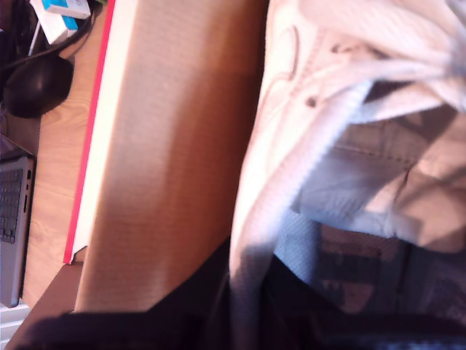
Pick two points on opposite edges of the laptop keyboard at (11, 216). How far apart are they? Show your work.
True size ≈ 12.0 cm
Endpoints: (11, 170), (11, 243)
Size in pixels = 243 - 170 = 73 px
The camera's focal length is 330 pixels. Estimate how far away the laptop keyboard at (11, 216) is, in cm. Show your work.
Distance from the camera = focal length * true size / size in pixels = 330 * 12.0 / 73 = 54.2 cm
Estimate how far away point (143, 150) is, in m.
0.142
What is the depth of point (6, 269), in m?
0.515
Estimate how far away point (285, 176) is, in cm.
9.3
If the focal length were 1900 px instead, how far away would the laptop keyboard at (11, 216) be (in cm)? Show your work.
Distance from the camera = focal length * true size / size in pixels = 1900 * 12.0 / 73 = 312.3 cm
